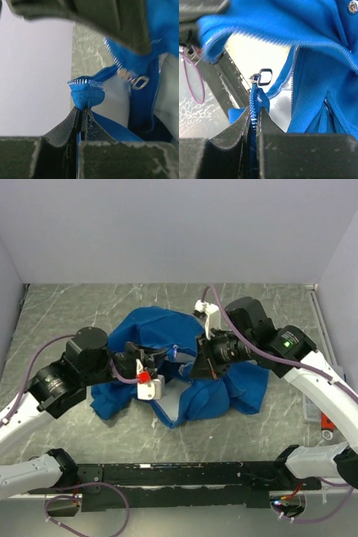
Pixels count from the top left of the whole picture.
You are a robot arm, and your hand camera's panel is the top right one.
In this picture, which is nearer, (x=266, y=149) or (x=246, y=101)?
(x=266, y=149)

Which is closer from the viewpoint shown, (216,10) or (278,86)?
(216,10)

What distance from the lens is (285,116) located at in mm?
429

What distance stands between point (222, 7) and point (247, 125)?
0.243 ft

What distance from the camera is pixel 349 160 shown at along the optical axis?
3.1 cm

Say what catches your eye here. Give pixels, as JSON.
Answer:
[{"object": "purple cable", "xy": [194, 80]}]

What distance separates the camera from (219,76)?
0.508 m

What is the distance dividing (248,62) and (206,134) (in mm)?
282

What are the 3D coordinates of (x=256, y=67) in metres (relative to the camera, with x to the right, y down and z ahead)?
(-0.033, -0.059, 0.457)

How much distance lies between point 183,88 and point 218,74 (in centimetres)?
17.2

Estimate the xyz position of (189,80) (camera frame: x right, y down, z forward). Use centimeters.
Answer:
(-27.6, -3.0, 56.5)

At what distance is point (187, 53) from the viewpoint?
558 millimetres

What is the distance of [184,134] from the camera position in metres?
0.592

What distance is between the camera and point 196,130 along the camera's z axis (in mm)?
565

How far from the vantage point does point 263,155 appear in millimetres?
31

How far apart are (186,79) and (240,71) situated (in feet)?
0.750

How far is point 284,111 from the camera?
1.409 ft
